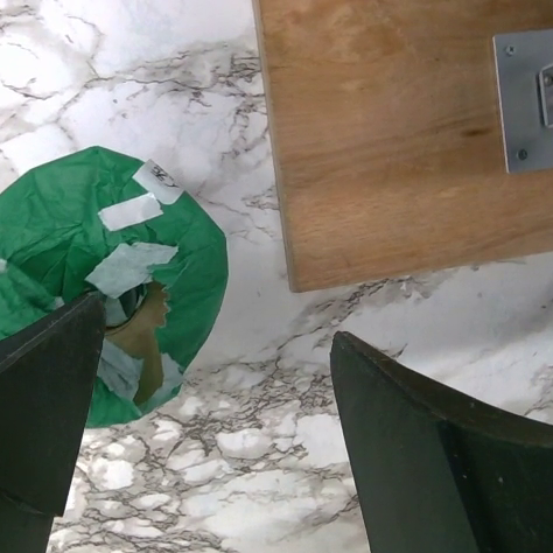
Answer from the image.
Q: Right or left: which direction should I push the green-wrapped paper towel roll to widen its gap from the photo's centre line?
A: left
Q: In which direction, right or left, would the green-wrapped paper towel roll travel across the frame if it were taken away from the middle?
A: left
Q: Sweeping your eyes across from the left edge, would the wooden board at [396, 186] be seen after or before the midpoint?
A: after
